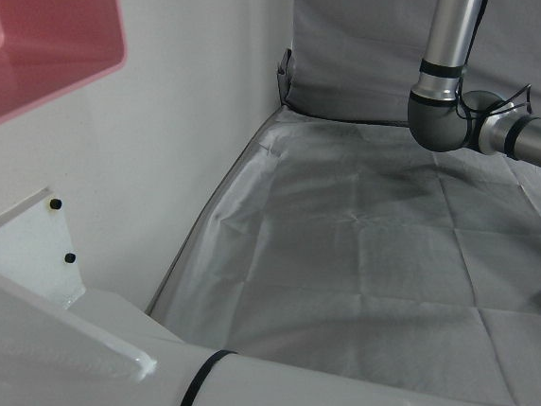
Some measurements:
The distance from the camera to the spot at (18, 396) comes out to 255 mm.
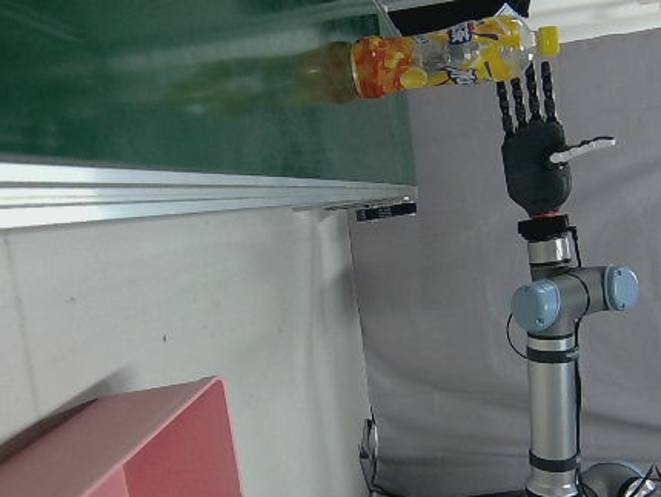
The distance from the camera to the spot at (243, 457) comes out to 875 mm.
